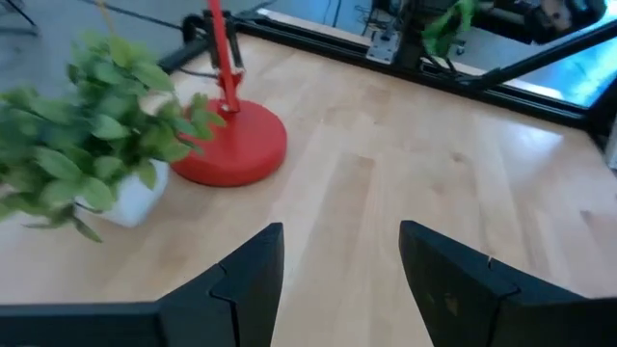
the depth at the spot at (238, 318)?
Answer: The depth is 6.0 cm.
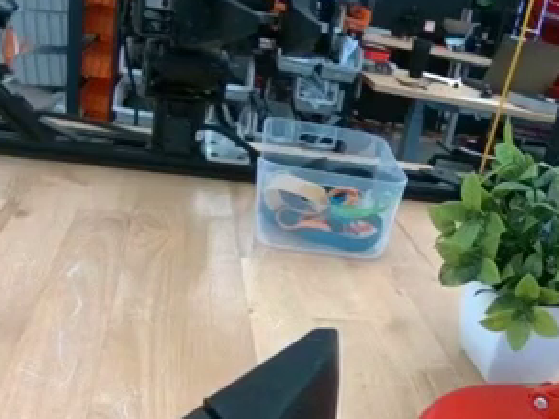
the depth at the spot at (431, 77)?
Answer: The depth is 261.9 cm.
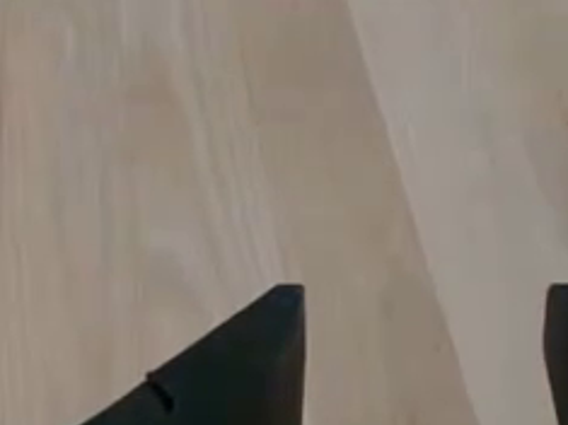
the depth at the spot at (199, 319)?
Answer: The depth is 25.5 cm.
